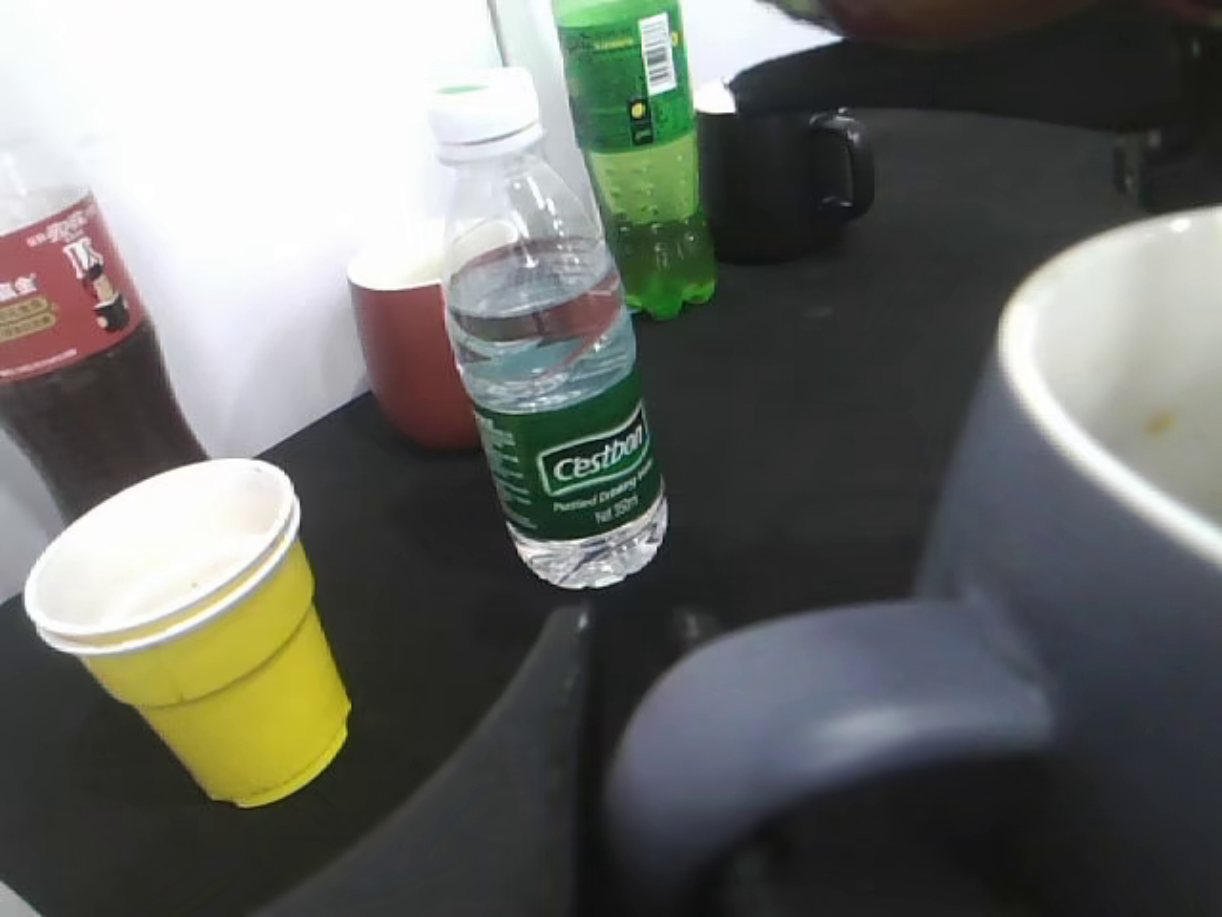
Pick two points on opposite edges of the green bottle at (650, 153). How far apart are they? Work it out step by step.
Physical size ≈ 5.1 cm
Edge pixels: (587, 162), (695, 147)
Size in pixels = √((695 - 587)² + (162 - 147)²) = 109 px
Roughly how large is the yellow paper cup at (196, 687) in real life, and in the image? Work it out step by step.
Physical size ≈ 9.3 cm
Edge pixels: (143, 482), (225, 800)
Size in pixels = √((225 - 143)² + (800 - 482)²) = 328 px
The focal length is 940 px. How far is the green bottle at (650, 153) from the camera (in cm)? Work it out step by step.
Depth = focal length × physical size / size in pixels = 940 × 5.1 / 109 = 44.0 cm
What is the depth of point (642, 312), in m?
0.477
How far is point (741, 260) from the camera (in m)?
0.505
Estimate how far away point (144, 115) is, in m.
0.370
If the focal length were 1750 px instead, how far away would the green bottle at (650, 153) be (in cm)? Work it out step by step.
Depth = focal length × physical size / size in pixels = 1750 × 5.1 / 109 = 81.9 cm
